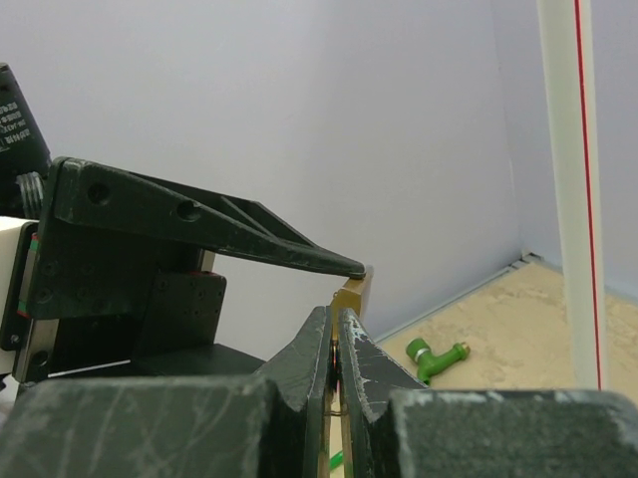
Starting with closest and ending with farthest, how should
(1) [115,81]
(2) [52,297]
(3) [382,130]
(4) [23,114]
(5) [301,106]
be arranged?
1. (2) [52,297]
2. (4) [23,114]
3. (1) [115,81]
4. (5) [301,106]
5. (3) [382,130]

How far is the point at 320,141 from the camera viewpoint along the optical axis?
2.413 ft

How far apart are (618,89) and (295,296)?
61.1cm

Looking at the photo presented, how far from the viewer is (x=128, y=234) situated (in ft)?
0.60

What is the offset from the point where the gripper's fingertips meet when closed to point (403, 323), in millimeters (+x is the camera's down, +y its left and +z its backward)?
(146, -168, -736)

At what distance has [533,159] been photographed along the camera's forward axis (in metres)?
0.81

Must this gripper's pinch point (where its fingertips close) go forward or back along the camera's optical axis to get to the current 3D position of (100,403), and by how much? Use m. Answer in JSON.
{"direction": "back", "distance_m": 0.115}

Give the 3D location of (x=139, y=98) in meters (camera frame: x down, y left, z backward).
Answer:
(-0.202, 0.257, -0.632)

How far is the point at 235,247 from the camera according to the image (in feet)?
0.59

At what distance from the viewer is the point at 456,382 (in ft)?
2.17

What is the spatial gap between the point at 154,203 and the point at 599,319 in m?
0.30

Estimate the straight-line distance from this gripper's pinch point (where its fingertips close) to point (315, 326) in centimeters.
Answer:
3.1

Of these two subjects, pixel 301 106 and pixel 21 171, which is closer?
pixel 21 171

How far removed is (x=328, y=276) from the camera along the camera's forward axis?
2.666 feet

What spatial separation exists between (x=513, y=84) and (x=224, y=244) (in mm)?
782

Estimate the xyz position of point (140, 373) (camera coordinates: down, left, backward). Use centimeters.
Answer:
(5.5, 7.3, -18.0)

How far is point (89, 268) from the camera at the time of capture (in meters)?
0.17

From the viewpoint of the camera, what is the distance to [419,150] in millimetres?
800

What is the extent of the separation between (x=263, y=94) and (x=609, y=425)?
706mm

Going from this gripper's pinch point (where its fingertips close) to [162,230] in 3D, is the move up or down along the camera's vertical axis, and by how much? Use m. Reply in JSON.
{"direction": "up", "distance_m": 0.031}

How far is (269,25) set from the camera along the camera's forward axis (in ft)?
2.17

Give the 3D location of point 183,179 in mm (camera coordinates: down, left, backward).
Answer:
(-92, 208, -682)

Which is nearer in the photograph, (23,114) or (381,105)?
(23,114)

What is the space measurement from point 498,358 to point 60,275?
2.183ft

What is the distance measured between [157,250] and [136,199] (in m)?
0.04

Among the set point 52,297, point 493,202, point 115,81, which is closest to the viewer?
point 52,297
